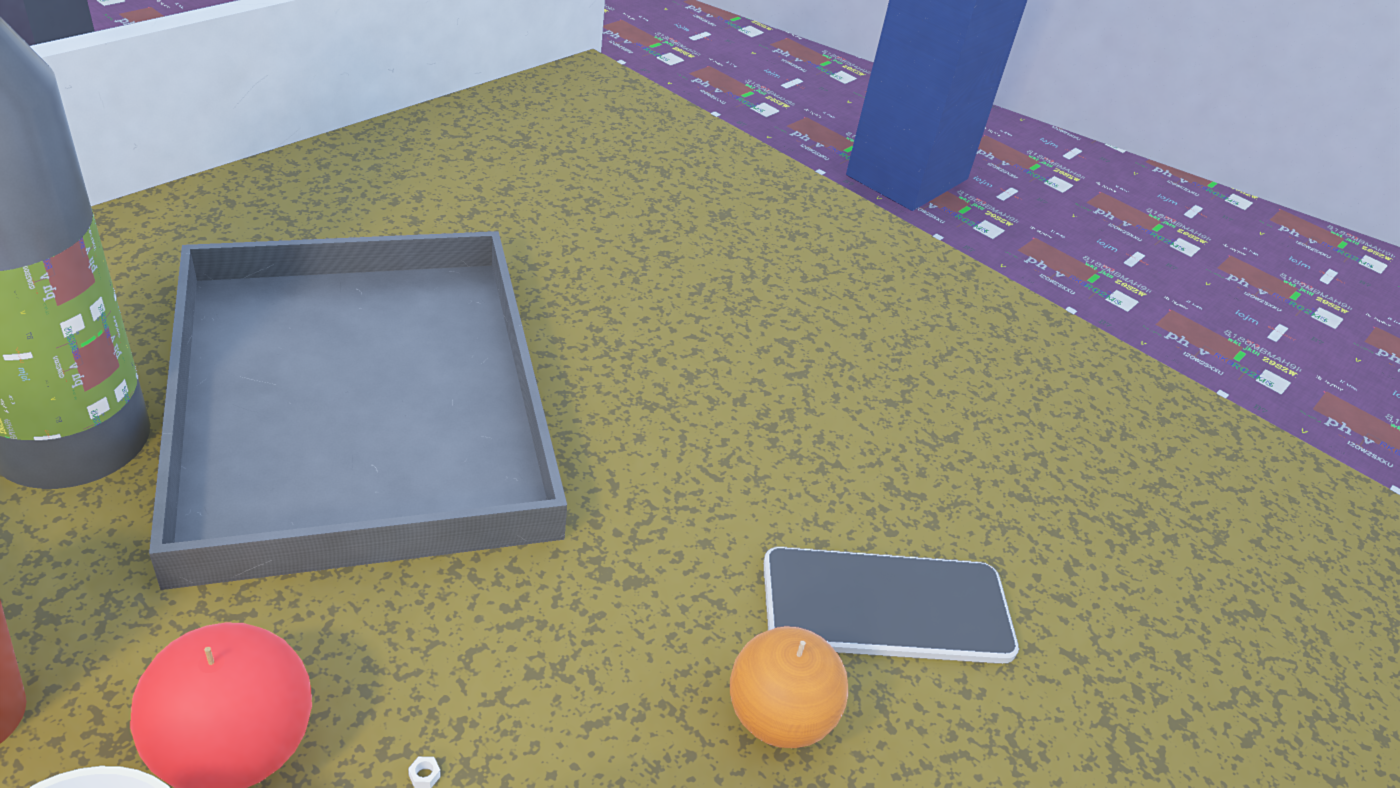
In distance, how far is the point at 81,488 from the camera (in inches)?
25.39

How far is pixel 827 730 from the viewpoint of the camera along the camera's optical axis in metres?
0.556

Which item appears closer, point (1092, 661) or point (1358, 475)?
point (1092, 661)

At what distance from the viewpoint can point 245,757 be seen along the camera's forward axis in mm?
486

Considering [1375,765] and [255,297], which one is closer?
[1375,765]

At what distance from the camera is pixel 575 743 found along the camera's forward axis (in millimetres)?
564

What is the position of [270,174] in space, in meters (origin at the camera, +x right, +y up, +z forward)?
(-0.359, 0.183, 0.916)

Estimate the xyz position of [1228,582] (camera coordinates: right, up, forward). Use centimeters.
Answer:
(34.2, -12.2, 71.0)

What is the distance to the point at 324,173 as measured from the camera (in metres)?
0.928

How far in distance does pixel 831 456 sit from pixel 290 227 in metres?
0.462

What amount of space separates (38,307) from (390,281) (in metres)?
0.284

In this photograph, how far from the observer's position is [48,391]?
598mm

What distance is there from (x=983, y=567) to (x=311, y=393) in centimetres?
44.8

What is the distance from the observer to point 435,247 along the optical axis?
0.832 meters

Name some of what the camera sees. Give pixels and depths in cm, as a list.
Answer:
- phone (891,604): 64.9 cm
- nut (422,765): 54.1 cm

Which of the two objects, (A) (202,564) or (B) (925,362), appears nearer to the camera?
(A) (202,564)

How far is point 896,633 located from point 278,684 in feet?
1.094

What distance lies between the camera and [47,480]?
63.7cm
